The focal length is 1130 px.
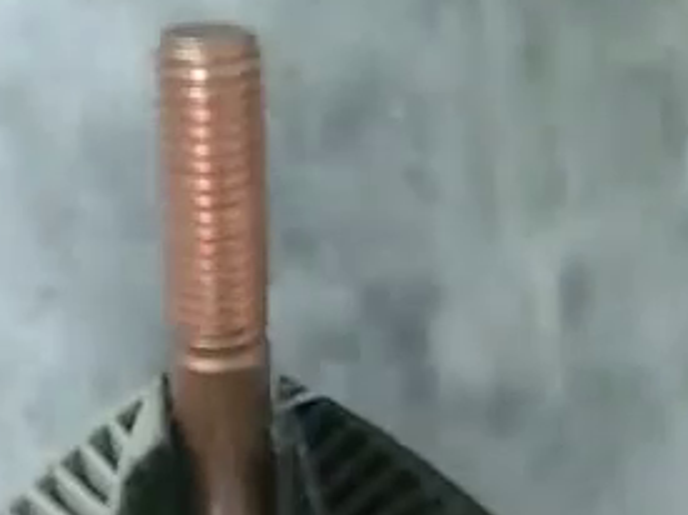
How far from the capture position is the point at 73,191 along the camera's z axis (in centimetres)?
12.5

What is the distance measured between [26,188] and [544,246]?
59 mm

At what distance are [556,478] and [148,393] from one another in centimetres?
5.1

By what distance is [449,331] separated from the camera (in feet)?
0.432

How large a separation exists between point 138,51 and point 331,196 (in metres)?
0.026

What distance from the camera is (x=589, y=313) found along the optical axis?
0.435 feet

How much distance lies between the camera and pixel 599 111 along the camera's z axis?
128 mm

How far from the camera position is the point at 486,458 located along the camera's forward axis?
0.135 meters

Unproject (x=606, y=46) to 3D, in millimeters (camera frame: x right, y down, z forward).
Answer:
(29, -23, 127)

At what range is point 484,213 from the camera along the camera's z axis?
0.129 m

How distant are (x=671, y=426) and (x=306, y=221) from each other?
0.167 ft

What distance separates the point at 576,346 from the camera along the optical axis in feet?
0.437

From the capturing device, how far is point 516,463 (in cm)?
13.6

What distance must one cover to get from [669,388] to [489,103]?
0.134 feet

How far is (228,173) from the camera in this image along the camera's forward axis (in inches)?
4.26

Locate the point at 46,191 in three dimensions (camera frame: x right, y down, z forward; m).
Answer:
(-0.033, -0.007, 0.125)

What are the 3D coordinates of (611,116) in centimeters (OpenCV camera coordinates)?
(3.0, -1.6, 12.8)
